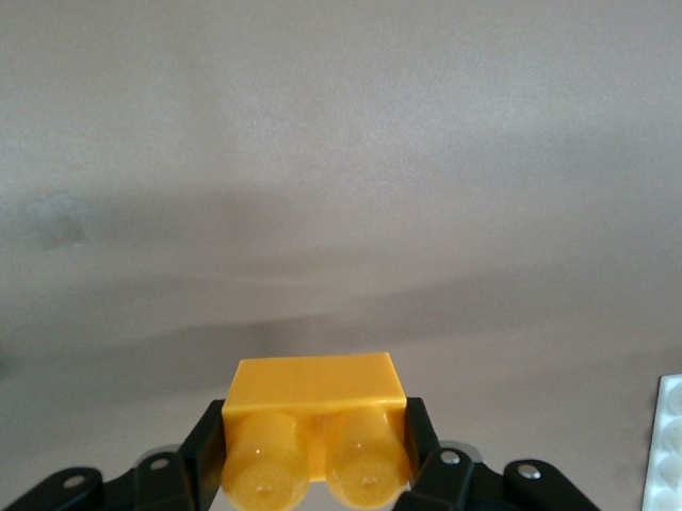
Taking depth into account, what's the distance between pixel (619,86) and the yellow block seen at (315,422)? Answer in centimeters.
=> The segment joining pixel (619,86) and the yellow block seen at (315,422) has a length of 26.7 centimeters.
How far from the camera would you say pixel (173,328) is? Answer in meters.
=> Pixel (173,328) has a depth from the camera of 0.245 meters.
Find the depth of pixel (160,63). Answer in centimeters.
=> Pixel (160,63) sits 21.4 centimeters from the camera.
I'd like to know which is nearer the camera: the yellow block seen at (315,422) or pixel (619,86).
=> Comparing the yellow block seen at (315,422) with pixel (619,86), the nearer to the camera is the yellow block seen at (315,422).
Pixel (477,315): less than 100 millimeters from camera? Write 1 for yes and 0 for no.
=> 0
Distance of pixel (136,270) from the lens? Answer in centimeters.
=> Relative to the camera, pixel (136,270) sits at a depth of 23.5 centimeters.
